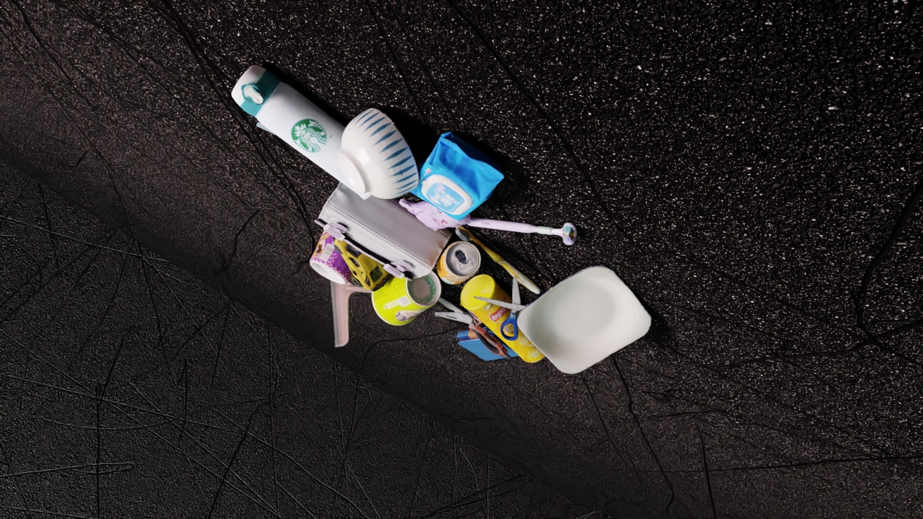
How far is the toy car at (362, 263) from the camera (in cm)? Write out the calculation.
Edges: (334, 241), (390, 276)
Physical span across the view ≈ 12.4 cm
Apparent span = √((390 − 334)² + (276 − 241)²) = 66 px
Focal length ≈ 660 px
Depth = focal length × physical span / apparent span = 660 × 12.4 / 66 = 124.0 cm
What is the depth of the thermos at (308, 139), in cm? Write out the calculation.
Edges: (232, 97), (369, 193)
Physical span across the view ≈ 22.8 cm
Apparent span = √((369 − 232)² + (193 − 97)²) = 167 px
Depth = focal length × physical span / apparent span = 660 × 22.8 / 167 = 90.1 cm
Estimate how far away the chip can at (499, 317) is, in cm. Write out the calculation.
Edges: (465, 284), (544, 357)
Physical span across the view ≈ 19.7 cm
Apparent span = √((544 − 465)² + (357 − 284)²) = 108 px
Depth = focal length × physical span / apparent span = 660 × 19.7 / 108 = 120.4 cm
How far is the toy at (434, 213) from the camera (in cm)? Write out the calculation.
Edges: (399, 200), (467, 223)
Physical span across the view ≈ 10.6 cm
Apparent span = √((467 − 399)² + (223 − 200)²) = 72 px
Depth = focal length × physical span / apparent span = 660 × 10.6 / 72 = 97.2 cm
